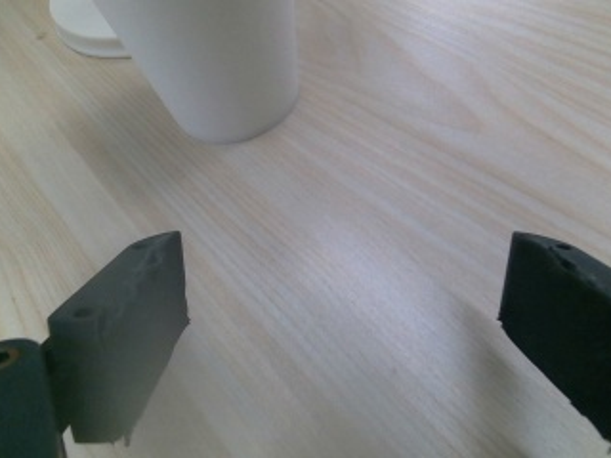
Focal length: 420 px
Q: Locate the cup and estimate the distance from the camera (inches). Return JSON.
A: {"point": [210, 65], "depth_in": 5.3}
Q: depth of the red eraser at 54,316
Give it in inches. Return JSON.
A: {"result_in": null}
